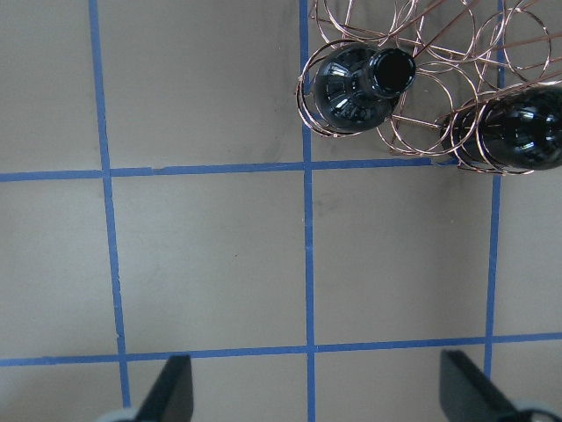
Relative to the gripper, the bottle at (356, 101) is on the right.
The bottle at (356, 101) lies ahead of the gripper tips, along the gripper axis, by 17.2 centimeters.
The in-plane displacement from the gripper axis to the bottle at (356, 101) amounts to 4.5 centimeters to the right and 12.4 centimeters up.
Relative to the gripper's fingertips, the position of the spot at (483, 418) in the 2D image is lower.
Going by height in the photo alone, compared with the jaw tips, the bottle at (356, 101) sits higher.
